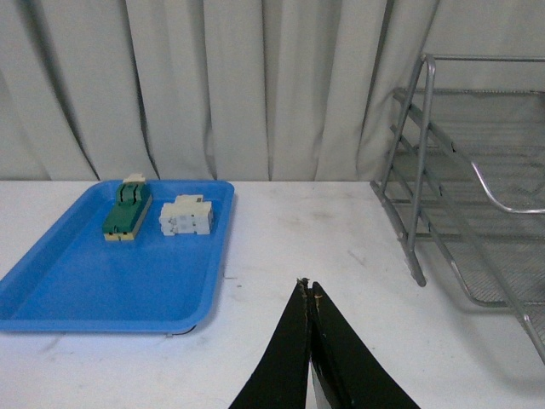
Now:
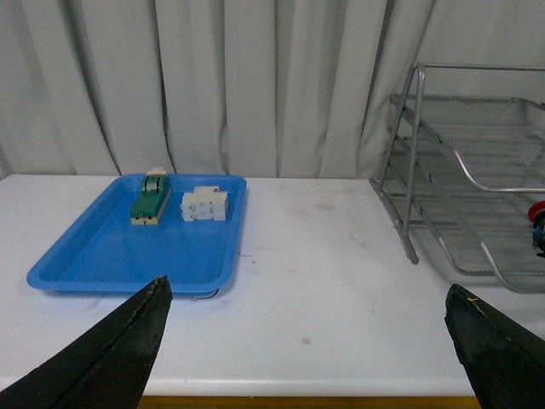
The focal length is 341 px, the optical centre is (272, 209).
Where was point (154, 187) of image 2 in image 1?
[131, 196]
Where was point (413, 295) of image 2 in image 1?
[420, 326]
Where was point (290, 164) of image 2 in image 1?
[283, 165]
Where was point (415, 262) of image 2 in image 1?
[423, 285]
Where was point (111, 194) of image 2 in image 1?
[84, 205]
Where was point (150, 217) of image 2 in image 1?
[125, 232]
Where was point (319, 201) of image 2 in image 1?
[315, 209]
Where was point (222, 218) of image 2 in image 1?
[206, 232]
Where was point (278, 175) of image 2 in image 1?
[270, 178]
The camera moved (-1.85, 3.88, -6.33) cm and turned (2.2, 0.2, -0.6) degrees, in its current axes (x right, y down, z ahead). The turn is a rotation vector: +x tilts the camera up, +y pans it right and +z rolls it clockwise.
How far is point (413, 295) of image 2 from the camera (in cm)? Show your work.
In image 1: (420, 326)
Lens distortion: small
With the camera's turn undone = (420, 326) rotated by (-2.2, -0.2, 0.6) degrees = (419, 342)
Shift in y = 342 - 295 = 47 px
Pixels from centre = 342 - 209 = 133 px
Depth = (focal length * move down - pixels from centre * move ahead) / shift = (341 * 3.88 - 133 * (-6.33)) / 47 = (1323.08 - (-841.89)) / 47 = 2164.97 / 47 = 46.1 cm
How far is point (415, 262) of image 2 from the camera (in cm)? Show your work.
In image 1: (423, 285)
Lens distortion: small
With the camera's turn undone = (423, 285) rotated by (-2.2, -0.2, 0.6) degrees = (422, 300)
Shift in y = 300 - 262 = 38 px
Pixels from centre = 300 - 209 = 91 px
Depth = (focal length * move down - pixels from centre * move ahead) / shift = (341 * 3.88 - 91 * (-6.33)) / 38 = (1323.08 - (-576.03)) / 38 = 1899.11 / 38 = 50.0 cm
